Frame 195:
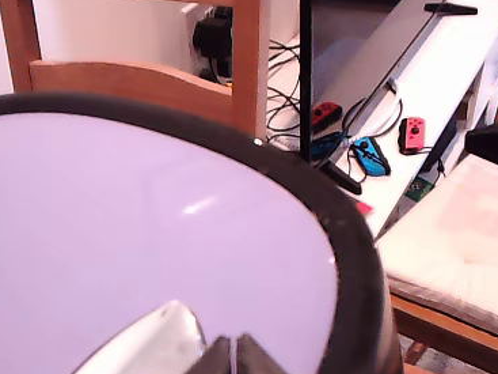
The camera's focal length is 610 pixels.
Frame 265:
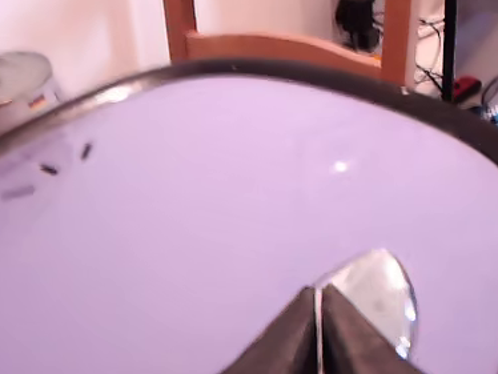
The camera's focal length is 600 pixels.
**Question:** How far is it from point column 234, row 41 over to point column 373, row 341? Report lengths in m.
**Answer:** Looks like 0.531 metres.

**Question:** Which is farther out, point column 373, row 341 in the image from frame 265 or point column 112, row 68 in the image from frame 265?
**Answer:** Point column 112, row 68 in the image from frame 265 is more distant.

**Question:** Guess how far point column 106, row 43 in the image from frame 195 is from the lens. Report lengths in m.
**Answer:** Around 0.796 metres.

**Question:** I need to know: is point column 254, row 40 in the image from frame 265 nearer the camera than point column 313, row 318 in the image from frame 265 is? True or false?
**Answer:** False

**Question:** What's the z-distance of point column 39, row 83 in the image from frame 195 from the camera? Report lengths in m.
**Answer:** 0.610 metres, roughly.

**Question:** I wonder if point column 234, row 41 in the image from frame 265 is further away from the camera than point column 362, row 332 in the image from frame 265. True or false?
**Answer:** True

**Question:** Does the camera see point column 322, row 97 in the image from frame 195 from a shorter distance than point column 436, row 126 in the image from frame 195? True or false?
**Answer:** True

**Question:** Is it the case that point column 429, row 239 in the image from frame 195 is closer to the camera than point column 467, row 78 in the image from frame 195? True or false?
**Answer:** True

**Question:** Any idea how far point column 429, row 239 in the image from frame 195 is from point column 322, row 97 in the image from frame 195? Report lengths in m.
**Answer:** ~0.249 metres

